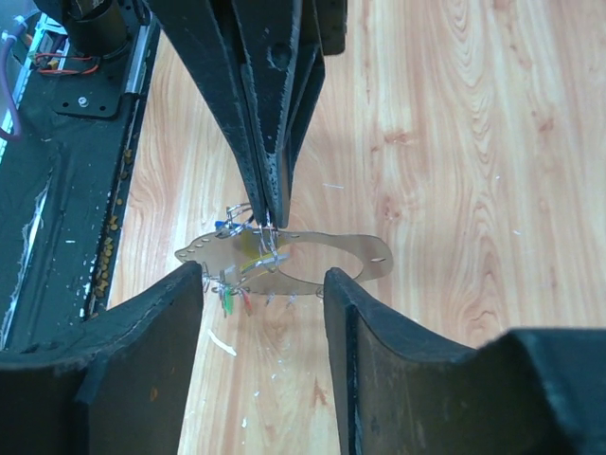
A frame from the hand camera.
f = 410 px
| 3D distance between the spot at pixel [261, 122] and the spot at pixel [595, 185] (inches) | 18.6 |
| the spot at pixel [548, 170] camera depth (inches) | 18.6 |
| range to the spot at pixel [154, 246] (inches) | 15.5 |
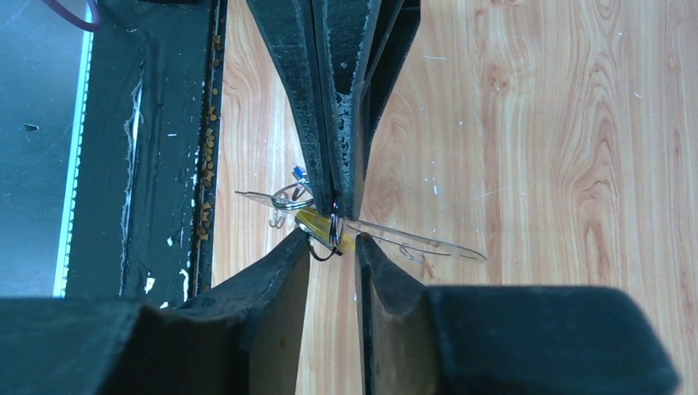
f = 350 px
| 3D distance between the spot at pixel [30, 138] and the spot at pixel [495, 231] (inches) | 18.3 |
| the spot at pixel [311, 168] camera depth (inches) | 3.9 |
| range to the spot at pixel [30, 138] (inches) | 13.7 |
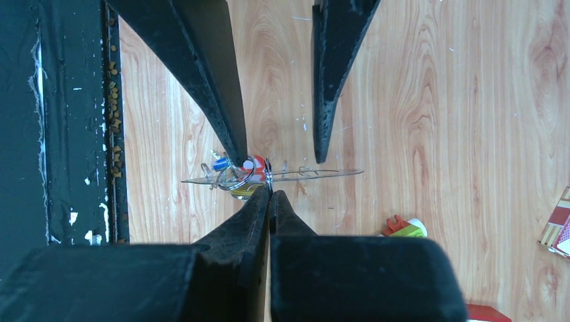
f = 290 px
| 3D distance between the spot at pixel [345, 168] and the spot at pixel [475, 56] (inches) | 9.0 |
| the spot at pixel [558, 119] camera depth (inches) | 15.4 |
| range to the spot at pixel [475, 56] (inches) | 14.8 |
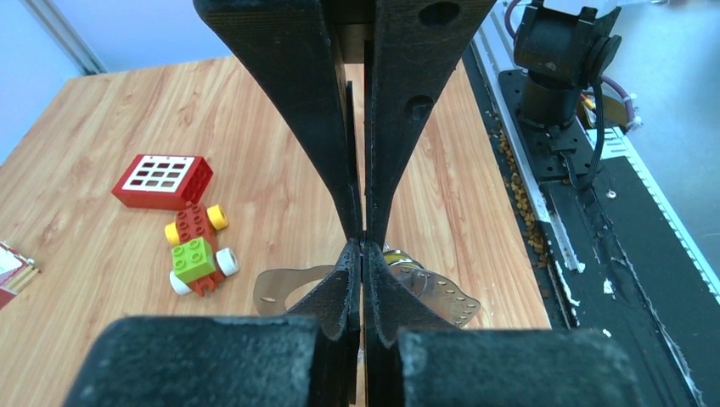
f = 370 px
| 3D distance between the spot at pixel [421, 316] and the spot at pixel [472, 48] (inches) | 24.3 |
| the spot at pixel [421, 316] camera depth (inches) | 3.1 |
| range to the spot at pixel [308, 136] (inches) | 4.1 |
